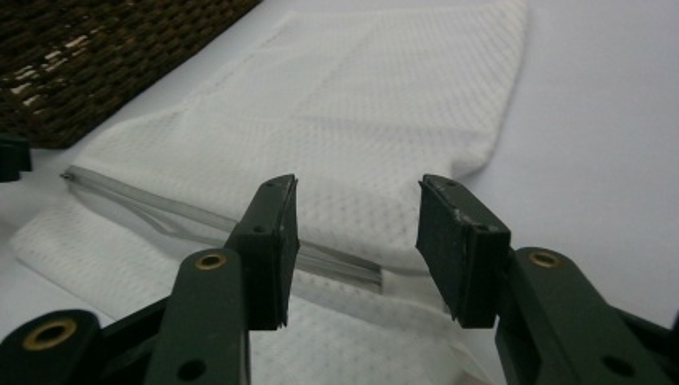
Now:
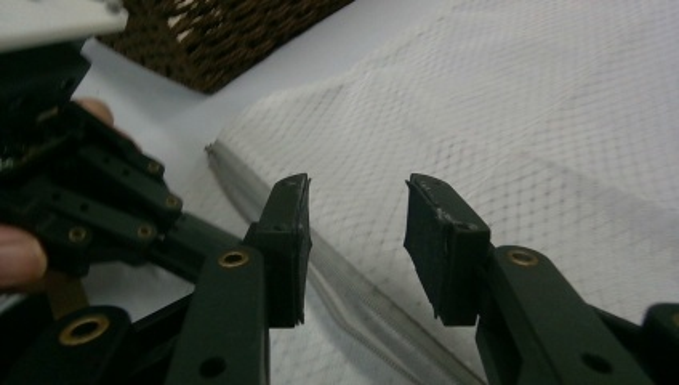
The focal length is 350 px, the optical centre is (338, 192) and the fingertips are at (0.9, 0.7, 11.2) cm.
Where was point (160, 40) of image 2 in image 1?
[9, 111]
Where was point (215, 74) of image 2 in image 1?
[69, 129]
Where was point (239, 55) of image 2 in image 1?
[89, 111]
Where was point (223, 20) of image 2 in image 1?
[67, 85]
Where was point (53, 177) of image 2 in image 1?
out of view
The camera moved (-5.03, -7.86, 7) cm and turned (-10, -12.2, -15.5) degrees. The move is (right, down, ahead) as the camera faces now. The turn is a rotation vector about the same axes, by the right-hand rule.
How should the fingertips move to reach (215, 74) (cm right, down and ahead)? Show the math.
In image 1: (69, 129)
Lens distortion: small
Corrected for the turn = (69, 129) rotated by (10, 12.2, 15.5) degrees = (191, 19)
Shift in y = 19 - 74 = -55 px
Pixels from centre = 19 - 192 = -173 px
Depth = (focal length * move down - pixels from centre * move ahead) / shift = (350 * (-7.86) - (-173) * 7) / (-55) = (-2751 - (-1211)) / (-55) = -1540 / (-55) = 28.0 cm
Right of the camera: about -10.0 cm
Down from the camera: about -9.5 cm
Offset = (right, down, depth) - fingertips = (-10.0, -9.5, 28.0) - (0.9, 0.7, 11.2) = (-10.9, -10.2, 16.8) cm
Would closing now pinch that exact spot? no
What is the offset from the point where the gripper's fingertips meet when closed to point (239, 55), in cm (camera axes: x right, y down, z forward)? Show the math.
In image 1: (89, 111)
Lens distortion: small
Corrected for the turn = (89, 111) rotated by (10, 12.2, 15.5) degrees = (210, 4)
Shift in y = 4 - 55 = -51 px
Pixels from centre = 4 - 192 = -188 px
Depth = (focal length * move down - pixels from centre * move ahead) / shift = (350 * (-7.86) - (-188) * 7) / (-51) = (-2751 - (-1316)) / (-51) = -1435 / (-51) = 28.1 cm
Right of the camera = (x - centre x) * depth / focal length = (239 - 338) * 28.1 / 350 = -7.9 cm
Down from the camera = (y - centre y) * depth / focal length = (55 - 192) * 28.1 / 350 = -11.0 cm
Offset = (right, down, depth) - fingertips = (-7.9, -11.0, 28.1) - (0.9, 0.7, 11.2) = (-8.8, -11.7, 16.9) cm
Would closing now pinch that exact spot? no
